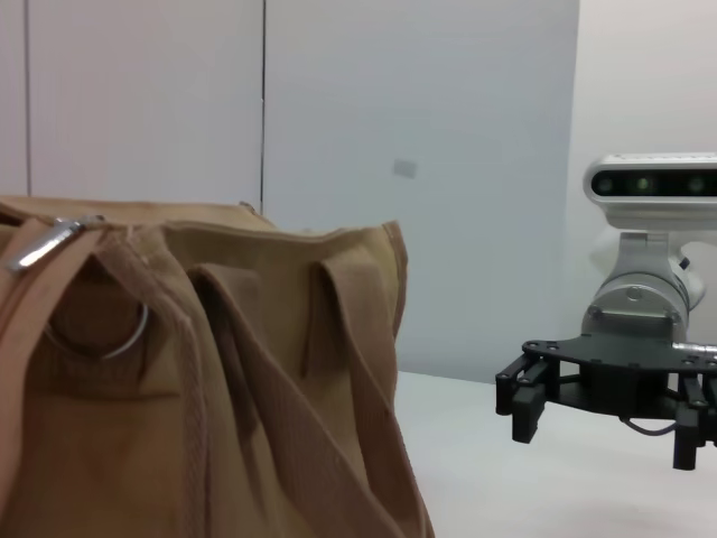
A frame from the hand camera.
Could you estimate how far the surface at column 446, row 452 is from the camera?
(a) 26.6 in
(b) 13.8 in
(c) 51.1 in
(a) 26.6 in
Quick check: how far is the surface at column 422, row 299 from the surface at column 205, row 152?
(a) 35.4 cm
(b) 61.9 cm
(a) 35.4 cm
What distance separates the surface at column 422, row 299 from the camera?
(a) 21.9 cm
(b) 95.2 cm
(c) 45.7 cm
(b) 95.2 cm
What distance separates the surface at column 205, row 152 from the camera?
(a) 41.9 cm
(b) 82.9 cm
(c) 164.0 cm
(b) 82.9 cm
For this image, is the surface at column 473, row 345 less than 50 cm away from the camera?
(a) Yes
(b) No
(b) No
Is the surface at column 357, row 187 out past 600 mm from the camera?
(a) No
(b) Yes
(b) Yes
